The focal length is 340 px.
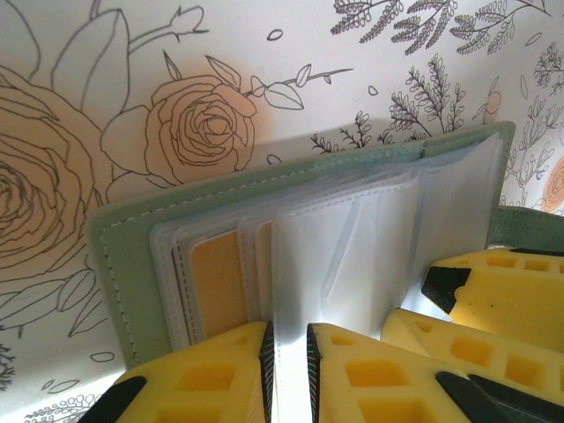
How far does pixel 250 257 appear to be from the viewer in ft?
0.287

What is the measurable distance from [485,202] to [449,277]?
4.0 centimetres

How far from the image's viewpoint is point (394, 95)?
0.107 m

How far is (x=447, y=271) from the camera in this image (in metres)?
0.140

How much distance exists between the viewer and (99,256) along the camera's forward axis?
7.5 cm

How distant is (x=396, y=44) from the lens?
10.0 centimetres

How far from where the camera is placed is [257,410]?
6.8 centimetres

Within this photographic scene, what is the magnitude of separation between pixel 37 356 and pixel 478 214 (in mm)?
165

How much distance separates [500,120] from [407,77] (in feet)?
0.216

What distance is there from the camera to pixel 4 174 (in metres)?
0.062

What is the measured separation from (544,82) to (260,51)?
0.473 feet

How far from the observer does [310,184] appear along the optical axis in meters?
0.098

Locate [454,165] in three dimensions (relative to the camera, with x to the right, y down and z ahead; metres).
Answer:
(0.063, -0.017, 0.127)

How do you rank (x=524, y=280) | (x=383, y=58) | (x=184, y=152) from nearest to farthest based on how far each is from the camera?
(x=184, y=152), (x=383, y=58), (x=524, y=280)

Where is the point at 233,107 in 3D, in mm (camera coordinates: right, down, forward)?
(-12, -25, 80)

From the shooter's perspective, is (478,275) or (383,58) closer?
(383,58)

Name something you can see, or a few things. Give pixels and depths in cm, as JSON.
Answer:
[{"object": "bench", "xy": [370, 98], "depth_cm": 10.2}]

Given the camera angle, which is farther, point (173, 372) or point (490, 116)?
point (490, 116)
